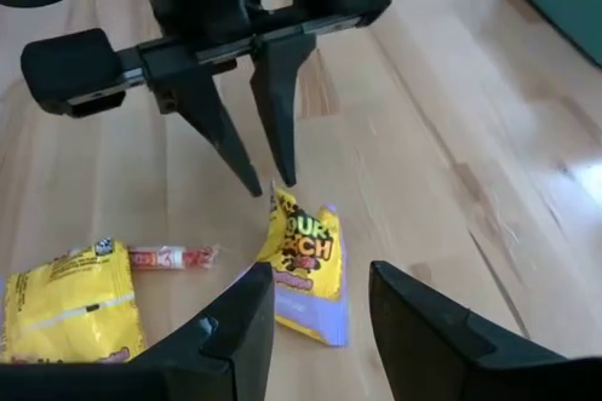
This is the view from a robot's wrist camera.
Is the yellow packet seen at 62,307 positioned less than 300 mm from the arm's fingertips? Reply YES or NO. YES
